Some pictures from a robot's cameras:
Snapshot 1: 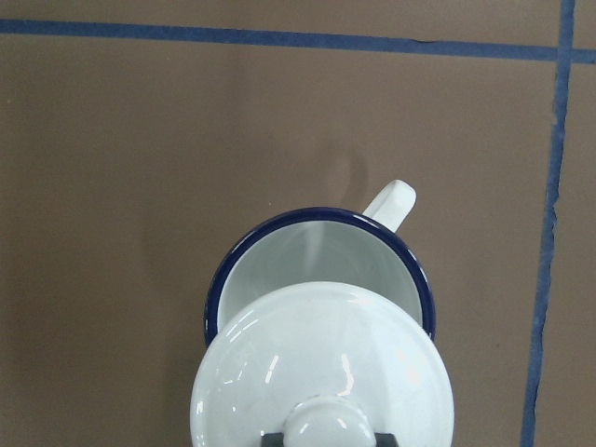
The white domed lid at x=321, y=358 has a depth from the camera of 15.1 cm.
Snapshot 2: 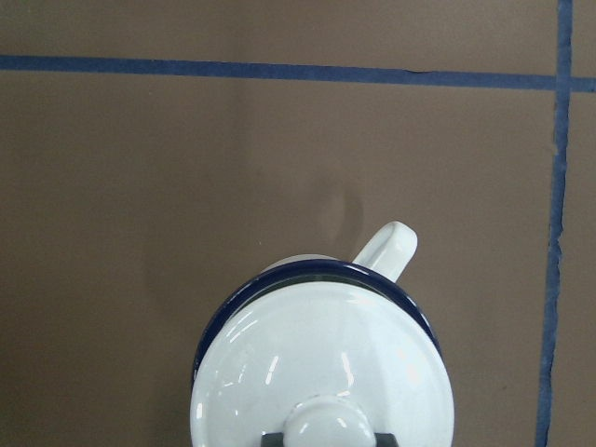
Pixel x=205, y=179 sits 28.5 cm from the camera.
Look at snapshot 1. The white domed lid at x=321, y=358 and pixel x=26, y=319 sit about 25.3 cm from each other.
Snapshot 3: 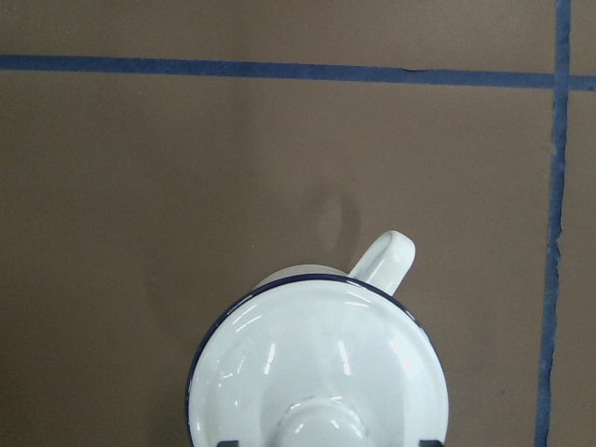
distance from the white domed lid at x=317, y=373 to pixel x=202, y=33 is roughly 22.1 cm
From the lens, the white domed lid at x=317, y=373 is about 16.0 cm away.
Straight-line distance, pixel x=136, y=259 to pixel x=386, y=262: 16.2 cm.
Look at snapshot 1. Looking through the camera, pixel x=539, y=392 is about 30.4 cm away.
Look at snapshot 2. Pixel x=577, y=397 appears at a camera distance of 28.7 cm.
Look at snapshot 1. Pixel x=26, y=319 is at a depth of 30.5 cm.
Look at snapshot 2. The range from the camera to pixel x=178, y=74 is 28.3 cm.
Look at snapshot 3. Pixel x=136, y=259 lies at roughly 27.8 cm from the camera.
